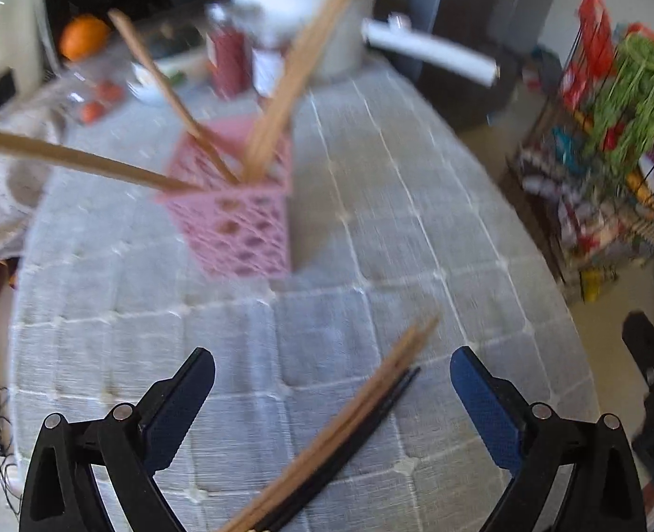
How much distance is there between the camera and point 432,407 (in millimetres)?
179

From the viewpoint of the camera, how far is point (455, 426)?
0.171 m

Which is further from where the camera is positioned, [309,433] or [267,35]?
[267,35]

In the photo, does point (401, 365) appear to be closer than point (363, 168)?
Yes

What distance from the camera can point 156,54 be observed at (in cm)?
29.0

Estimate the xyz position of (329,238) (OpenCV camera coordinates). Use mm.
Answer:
(2, -24, 248)

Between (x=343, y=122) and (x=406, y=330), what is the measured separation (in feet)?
0.874

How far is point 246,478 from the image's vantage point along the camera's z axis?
0.486ft

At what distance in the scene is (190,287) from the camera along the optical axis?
21.5 centimetres

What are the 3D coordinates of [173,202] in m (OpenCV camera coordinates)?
(-0.083, -0.034, 0.139)

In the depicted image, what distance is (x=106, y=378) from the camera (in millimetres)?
168

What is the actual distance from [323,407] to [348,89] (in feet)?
1.357

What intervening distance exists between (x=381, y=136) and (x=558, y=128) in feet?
1.160

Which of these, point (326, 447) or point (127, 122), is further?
point (127, 122)

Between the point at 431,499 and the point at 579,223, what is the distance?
450 mm

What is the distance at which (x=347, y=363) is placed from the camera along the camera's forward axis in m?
0.195

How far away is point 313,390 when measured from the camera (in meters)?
0.184
